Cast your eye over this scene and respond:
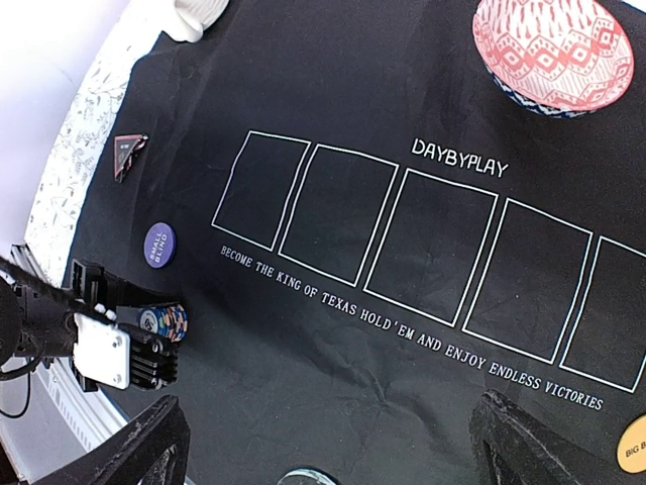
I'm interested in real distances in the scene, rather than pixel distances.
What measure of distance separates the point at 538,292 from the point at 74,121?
0.691m

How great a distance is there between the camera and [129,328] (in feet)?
0.629

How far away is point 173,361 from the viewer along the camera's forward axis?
0.196 m

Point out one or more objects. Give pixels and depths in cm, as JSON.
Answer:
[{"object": "triangle", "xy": [129, 154], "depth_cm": 36.4}]

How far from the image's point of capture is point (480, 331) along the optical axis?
21.2 cm

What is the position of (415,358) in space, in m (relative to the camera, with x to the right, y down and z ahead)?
(0.063, 0.082, 0.226)

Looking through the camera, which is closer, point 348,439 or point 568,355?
point 568,355

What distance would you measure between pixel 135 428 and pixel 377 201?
216mm

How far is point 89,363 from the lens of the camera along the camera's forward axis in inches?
7.43

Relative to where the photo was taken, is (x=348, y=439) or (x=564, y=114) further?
(x=348, y=439)

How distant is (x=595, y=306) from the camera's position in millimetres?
183

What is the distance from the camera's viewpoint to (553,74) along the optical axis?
0.206 metres

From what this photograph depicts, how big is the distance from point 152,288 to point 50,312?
0.138 metres

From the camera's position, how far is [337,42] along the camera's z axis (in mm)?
285

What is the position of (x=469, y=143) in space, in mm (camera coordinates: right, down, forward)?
(106, -71, 231)

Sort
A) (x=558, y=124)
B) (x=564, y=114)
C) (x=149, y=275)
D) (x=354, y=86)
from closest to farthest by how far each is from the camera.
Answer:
(x=564, y=114), (x=558, y=124), (x=354, y=86), (x=149, y=275)

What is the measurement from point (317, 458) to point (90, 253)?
37.4 centimetres

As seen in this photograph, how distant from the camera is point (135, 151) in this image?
14.48 inches
